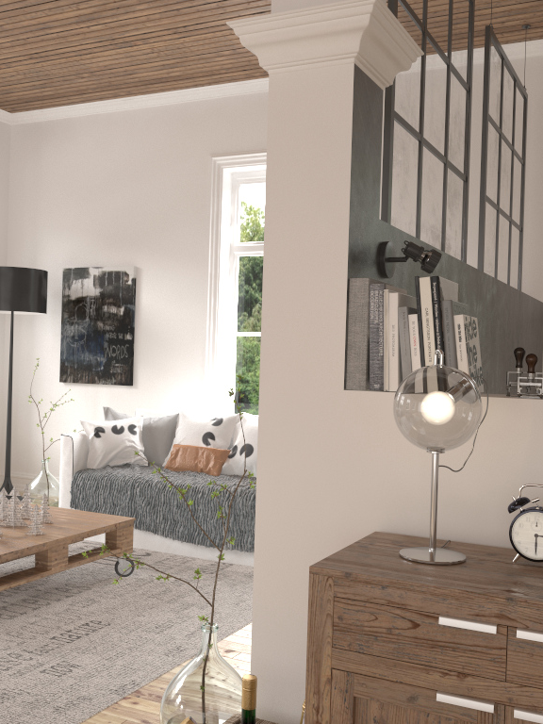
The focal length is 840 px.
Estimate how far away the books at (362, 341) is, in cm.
211.8
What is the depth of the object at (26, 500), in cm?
425.1
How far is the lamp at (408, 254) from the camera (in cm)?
225.2
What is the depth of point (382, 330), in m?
2.07
